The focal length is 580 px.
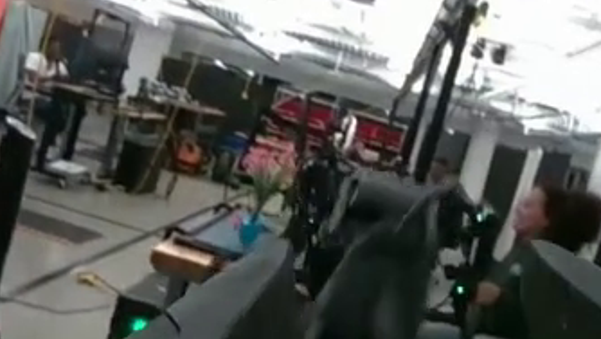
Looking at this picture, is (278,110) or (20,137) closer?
(20,137)

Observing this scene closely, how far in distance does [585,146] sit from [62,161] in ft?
16.506

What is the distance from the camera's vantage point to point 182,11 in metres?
5.957

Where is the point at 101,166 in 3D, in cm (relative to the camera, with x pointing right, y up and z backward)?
(-200.5, 2.8, -618.0)

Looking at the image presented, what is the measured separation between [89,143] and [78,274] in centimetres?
278.0

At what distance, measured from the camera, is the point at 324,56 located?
5.587 metres

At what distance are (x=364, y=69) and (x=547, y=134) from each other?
5.870 feet

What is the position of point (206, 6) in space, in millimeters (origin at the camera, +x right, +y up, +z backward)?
(-908, 1596, -5833)

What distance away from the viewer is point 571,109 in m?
4.831

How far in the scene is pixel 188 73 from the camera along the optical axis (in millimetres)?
6040

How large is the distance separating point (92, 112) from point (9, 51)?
0.968m

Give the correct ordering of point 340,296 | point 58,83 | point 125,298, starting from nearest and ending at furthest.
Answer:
point 340,296, point 125,298, point 58,83

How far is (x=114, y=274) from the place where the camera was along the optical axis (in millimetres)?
3944

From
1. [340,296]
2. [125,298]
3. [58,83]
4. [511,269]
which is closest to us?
[340,296]

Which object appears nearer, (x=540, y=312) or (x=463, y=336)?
(x=540, y=312)

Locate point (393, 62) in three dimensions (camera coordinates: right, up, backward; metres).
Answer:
(0.883, 1.010, -5.446)

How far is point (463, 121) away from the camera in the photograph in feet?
16.971

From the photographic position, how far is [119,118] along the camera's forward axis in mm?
6216

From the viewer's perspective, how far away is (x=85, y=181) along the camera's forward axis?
6.074 metres

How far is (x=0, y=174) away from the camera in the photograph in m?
2.602

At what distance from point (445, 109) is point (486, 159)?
342.2 cm

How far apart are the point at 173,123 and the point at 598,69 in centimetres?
409.9

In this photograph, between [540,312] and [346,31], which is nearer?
[540,312]
